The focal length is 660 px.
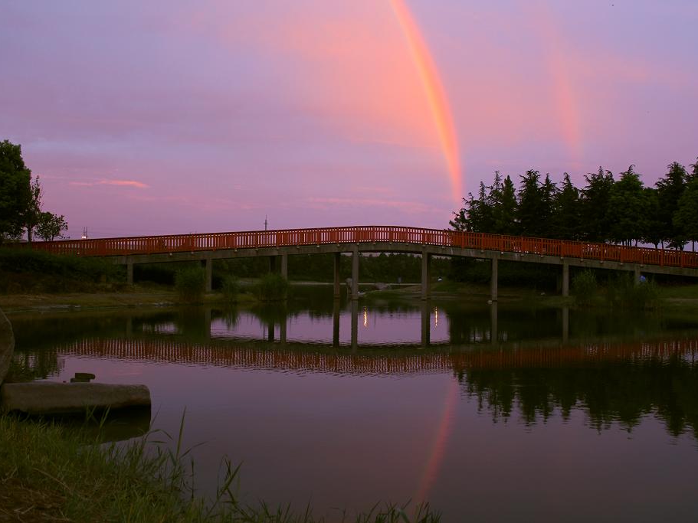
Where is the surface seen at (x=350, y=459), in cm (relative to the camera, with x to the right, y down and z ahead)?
(2, 264, 884)

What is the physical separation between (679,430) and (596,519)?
4296 millimetres

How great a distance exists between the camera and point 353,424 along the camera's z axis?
10759 mm

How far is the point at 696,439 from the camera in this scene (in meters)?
9.77

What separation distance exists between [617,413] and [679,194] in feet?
159

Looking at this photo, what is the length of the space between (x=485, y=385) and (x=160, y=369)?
759 centimetres

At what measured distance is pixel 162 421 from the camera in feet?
34.8

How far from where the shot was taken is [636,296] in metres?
38.4

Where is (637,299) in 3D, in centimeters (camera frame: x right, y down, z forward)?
(1688, 220, 3836)

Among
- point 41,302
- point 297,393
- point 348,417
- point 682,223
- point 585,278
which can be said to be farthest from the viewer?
point 682,223

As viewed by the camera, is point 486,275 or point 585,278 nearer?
point 585,278

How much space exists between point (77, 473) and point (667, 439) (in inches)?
317

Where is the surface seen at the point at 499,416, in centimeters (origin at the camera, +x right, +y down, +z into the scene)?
(256, 264, 1124)

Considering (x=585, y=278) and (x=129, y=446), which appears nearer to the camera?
(x=129, y=446)

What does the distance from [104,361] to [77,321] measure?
37.6 ft

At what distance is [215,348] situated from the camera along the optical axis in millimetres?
19840

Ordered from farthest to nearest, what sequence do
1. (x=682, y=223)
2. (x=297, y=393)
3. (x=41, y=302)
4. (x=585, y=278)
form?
(x=682, y=223)
(x=585, y=278)
(x=41, y=302)
(x=297, y=393)

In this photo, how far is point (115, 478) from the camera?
666cm

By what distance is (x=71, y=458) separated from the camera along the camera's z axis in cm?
698

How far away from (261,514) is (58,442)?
8.44 ft

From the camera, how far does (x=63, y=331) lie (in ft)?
76.0

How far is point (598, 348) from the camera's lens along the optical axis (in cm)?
2051

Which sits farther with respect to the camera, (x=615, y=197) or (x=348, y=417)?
(x=615, y=197)
